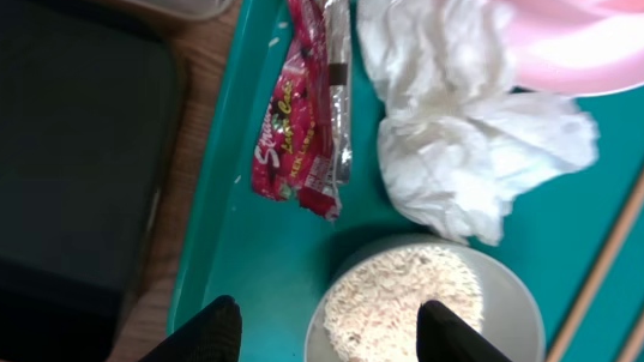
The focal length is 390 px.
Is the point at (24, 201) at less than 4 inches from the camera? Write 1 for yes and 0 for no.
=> 0
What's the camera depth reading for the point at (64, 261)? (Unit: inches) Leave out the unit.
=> 9
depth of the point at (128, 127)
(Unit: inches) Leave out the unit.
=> 8
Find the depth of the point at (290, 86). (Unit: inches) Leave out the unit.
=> 8
